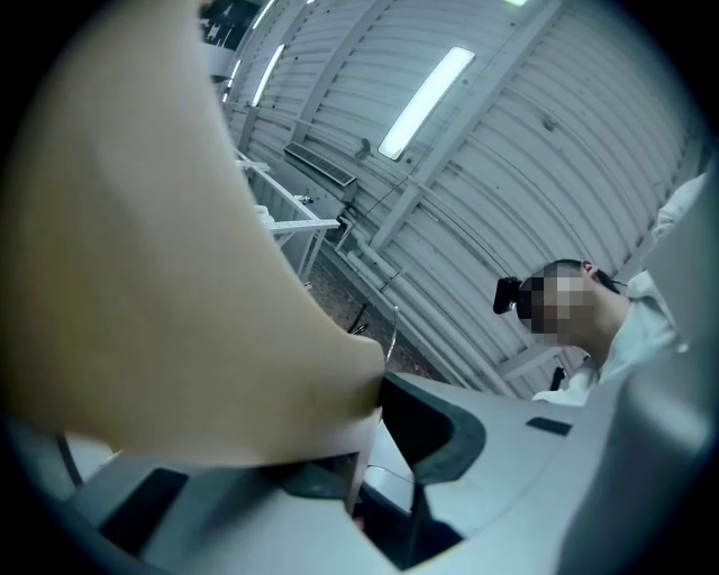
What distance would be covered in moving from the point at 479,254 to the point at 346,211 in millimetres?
1445

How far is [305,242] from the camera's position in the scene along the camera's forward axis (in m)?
1.049

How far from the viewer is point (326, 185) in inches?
67.72

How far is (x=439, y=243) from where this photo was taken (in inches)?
60.88

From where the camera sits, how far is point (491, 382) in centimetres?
132.5

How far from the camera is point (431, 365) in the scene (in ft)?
5.303

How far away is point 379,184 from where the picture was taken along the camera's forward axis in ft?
5.494

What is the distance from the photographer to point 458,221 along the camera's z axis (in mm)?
1366

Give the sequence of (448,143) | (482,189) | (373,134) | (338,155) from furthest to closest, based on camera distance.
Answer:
(338,155), (373,134), (482,189), (448,143)

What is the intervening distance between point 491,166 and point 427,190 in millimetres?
649

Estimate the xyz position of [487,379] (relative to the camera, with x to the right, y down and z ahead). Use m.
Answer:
(1.246, 0.873, 1.349)

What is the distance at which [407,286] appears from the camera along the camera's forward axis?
1.464 meters

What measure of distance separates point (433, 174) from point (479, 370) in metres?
1.868

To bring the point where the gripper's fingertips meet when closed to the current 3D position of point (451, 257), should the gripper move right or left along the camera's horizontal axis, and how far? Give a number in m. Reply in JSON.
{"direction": "right", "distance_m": 0.867}

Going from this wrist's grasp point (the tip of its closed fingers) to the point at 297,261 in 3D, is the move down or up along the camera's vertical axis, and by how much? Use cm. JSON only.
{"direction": "up", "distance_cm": 26.9}

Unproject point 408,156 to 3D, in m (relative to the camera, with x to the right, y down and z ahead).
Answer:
(0.467, -1.338, 1.396)

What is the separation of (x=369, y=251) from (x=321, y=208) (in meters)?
0.792

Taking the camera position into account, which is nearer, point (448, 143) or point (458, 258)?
point (448, 143)

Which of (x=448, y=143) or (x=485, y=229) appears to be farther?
(x=485, y=229)

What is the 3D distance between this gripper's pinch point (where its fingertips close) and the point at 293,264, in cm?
122.5

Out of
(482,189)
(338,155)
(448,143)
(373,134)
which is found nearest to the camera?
(448,143)

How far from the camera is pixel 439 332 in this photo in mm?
1491

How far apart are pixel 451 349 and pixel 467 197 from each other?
140.8 centimetres

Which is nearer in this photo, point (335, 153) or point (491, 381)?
point (491, 381)

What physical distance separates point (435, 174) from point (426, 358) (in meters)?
1.792

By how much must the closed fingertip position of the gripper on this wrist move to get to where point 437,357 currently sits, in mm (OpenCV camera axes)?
(719, 581, 1370)

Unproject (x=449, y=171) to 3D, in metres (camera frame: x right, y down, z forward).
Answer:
(0.814, -1.104, 1.266)
